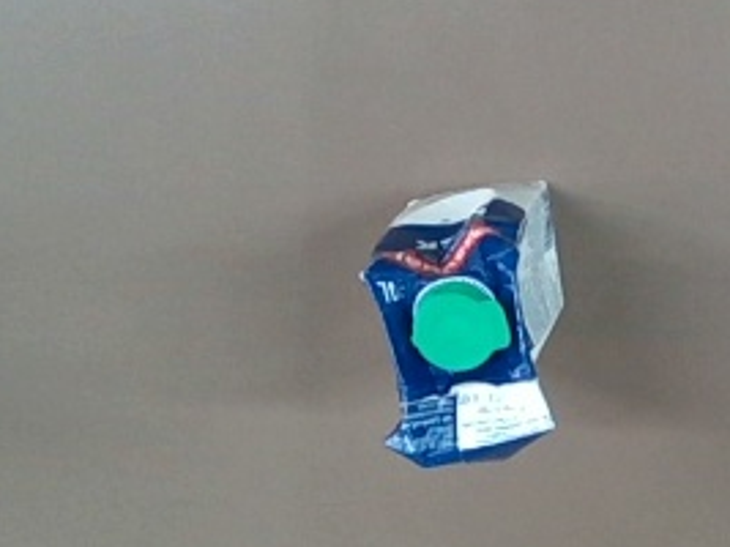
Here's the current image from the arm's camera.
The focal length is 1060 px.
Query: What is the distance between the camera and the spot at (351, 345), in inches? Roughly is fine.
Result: 23 in
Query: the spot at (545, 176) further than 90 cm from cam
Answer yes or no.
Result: no
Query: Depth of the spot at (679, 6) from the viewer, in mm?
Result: 519 mm
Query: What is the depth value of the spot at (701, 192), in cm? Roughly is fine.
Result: 54 cm
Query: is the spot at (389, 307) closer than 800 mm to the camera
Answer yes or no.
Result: yes
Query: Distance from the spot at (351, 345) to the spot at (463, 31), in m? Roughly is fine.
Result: 0.18 m
